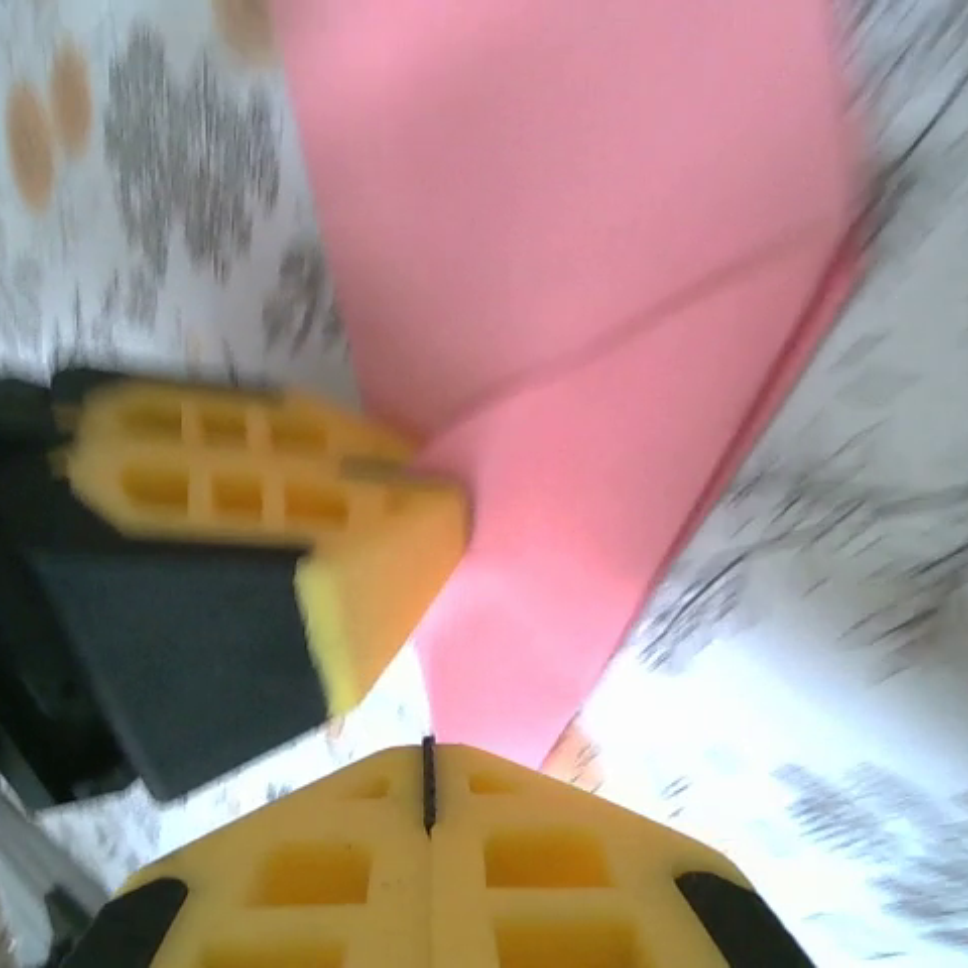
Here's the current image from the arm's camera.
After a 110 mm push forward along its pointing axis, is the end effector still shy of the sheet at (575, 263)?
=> no
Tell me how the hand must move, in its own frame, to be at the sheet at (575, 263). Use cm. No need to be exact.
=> Shift 2 cm to the right, 5 cm up and 5 cm forward.
